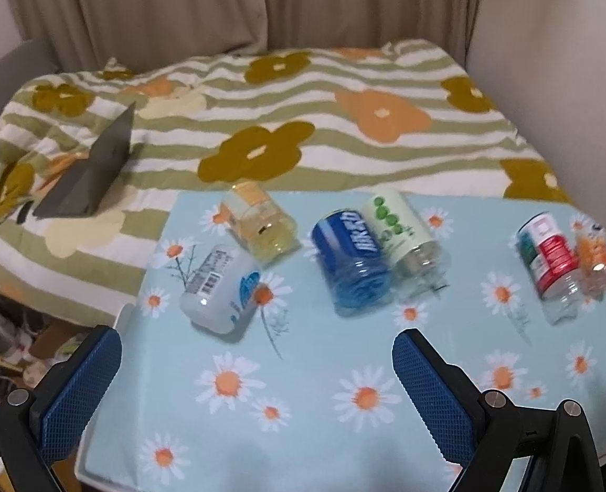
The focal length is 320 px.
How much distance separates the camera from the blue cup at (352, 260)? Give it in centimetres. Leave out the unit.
30.2
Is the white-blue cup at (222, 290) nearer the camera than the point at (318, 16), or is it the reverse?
white-blue cup at (222, 290)
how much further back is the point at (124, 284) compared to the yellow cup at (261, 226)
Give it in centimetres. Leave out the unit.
31.3
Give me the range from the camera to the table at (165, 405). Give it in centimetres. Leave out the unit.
27.0
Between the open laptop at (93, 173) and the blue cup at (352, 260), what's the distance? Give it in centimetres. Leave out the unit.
64.4
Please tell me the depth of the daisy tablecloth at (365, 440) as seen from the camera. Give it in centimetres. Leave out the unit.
25.3
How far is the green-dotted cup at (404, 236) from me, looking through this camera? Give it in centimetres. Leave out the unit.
31.9
